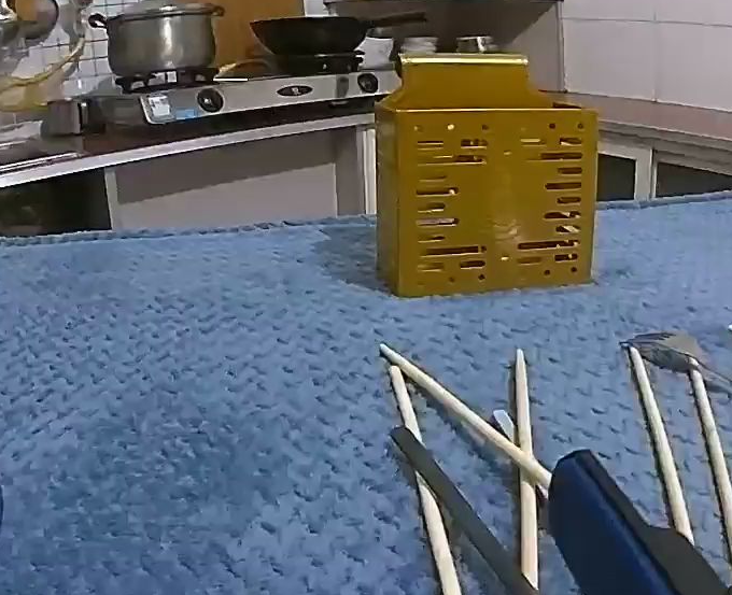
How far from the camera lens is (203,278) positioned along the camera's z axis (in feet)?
1.64

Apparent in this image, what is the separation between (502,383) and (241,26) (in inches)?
66.70

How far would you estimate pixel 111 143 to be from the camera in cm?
119.9

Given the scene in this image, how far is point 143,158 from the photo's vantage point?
3.727ft

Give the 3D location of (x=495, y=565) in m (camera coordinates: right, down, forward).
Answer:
(0.047, 0.093, 0.217)

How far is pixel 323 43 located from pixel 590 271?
1.26 m

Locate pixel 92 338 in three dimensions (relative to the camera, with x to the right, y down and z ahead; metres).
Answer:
(-0.174, 0.027, 0.399)

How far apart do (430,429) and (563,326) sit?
150mm

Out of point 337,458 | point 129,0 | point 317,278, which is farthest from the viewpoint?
point 129,0

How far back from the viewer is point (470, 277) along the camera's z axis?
0.47m

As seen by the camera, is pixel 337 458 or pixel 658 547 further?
pixel 337 458

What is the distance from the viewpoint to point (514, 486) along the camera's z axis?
0.27m

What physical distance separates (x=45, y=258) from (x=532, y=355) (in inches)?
16.70

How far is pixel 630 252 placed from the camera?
0.55 meters

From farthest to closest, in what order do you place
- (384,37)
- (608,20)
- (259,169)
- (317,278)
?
(384,37), (608,20), (259,169), (317,278)

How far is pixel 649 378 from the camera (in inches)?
13.79

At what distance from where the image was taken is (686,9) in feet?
5.23

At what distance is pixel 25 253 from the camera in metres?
0.56

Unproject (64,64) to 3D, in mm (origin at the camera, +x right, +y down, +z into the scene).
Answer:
(-744, -590, 1471)

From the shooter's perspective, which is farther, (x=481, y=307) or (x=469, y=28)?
(x=469, y=28)

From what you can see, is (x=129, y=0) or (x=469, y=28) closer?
(x=129, y=0)

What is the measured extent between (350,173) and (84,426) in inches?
49.99

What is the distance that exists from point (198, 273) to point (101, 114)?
1057 mm
